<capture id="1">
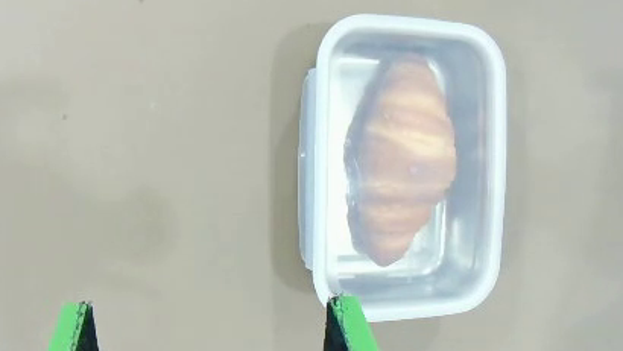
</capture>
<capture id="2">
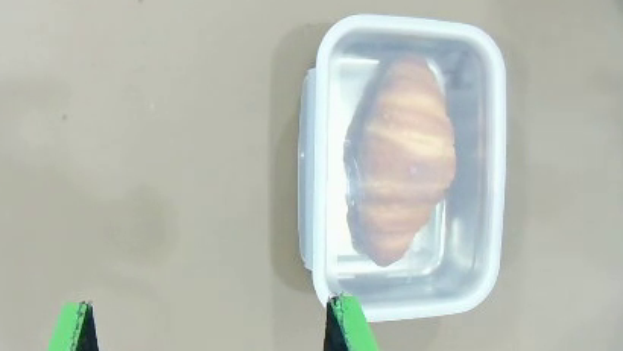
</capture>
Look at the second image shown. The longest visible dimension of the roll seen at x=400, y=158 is 13.6 centimetres.
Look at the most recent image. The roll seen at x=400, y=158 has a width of 7.9 centimetres.
